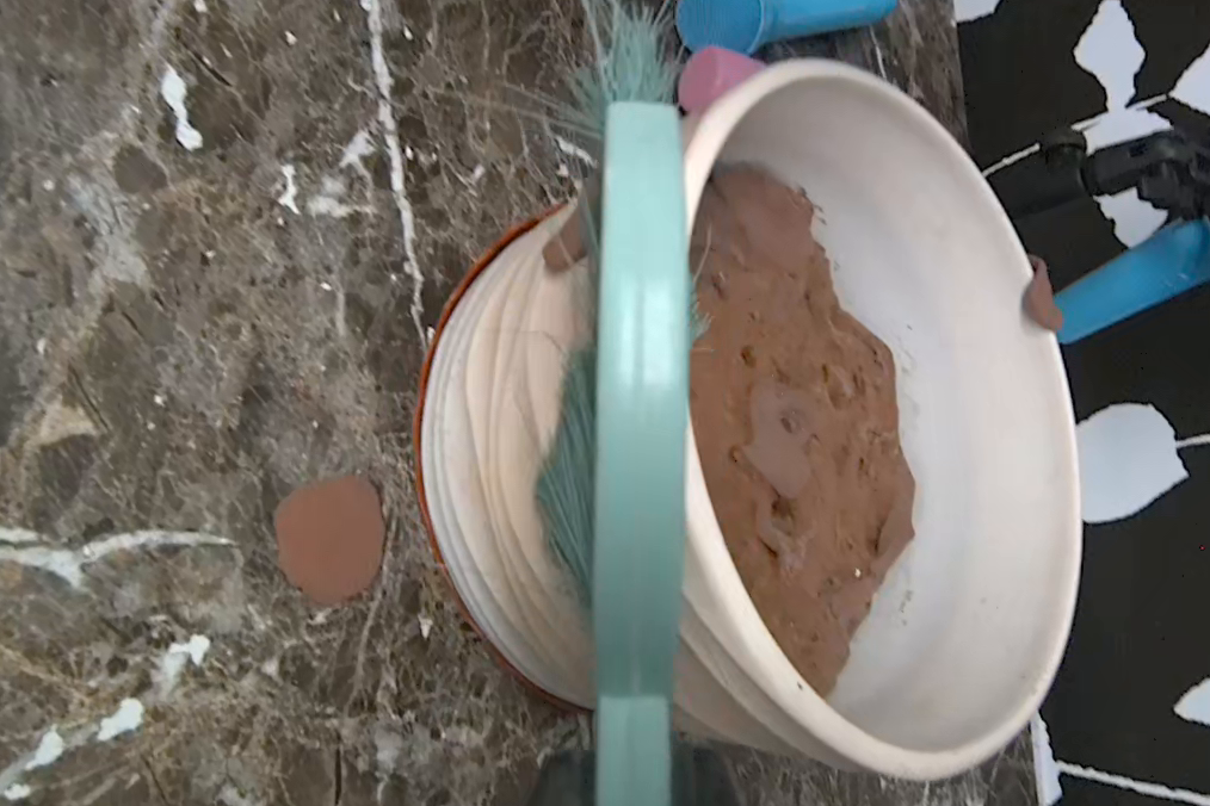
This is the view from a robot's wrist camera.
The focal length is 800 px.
### More than 5 centimetres wide: is that true of the mud blob at (328, 518)? Return a boolean.
False

### Compute the depth of the mud blob at (328, 518) in camera coordinates. Measure in cm. Just the number.
29.5

